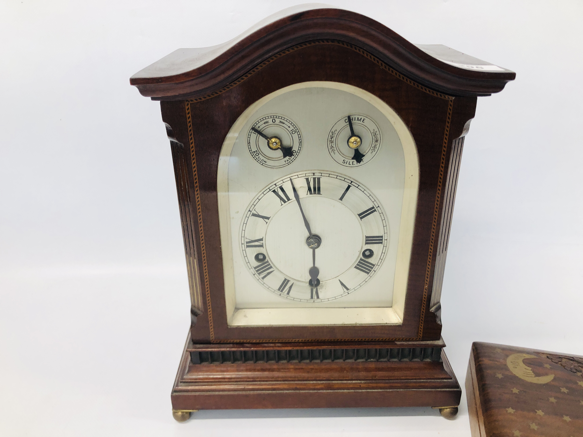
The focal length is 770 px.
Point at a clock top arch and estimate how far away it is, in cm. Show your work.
Position in the image: (308, 29)
Opposite edges: (130, 79), (515, 73)
Size in the image = √((515 - 130)² + (79 - 73)²) = 385 px
Physical size ≈ 32.4 cm
Depth = focal length × physical size / size in the image = 770 × 32.4 / 385 = 64.8 cm
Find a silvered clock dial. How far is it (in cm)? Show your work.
Position in the image: (316, 208)
Opposite edges: (308, 323), (325, 82)
Size in the image = √((325 - 308)² + (323 - 82)²) = 242 px
Physical size ≈ 23.2 cm
Depth = focal length × physical size / size in the image = 770 × 23.2 / 242 = 73.8 cm
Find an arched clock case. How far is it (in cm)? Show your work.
Position in the image: (317, 211)
Opposite edges: (308, 406), (326, 10)
Size in the image = √((326 - 308)² + (406 - 10)²) = 396 px
Physical size ≈ 37.7 cm
Depth = focal length × physical size / size in the image = 770 × 37.7 / 396 = 73.3 cm
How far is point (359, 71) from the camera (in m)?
0.662
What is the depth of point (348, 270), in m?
0.769
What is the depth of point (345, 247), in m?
0.758
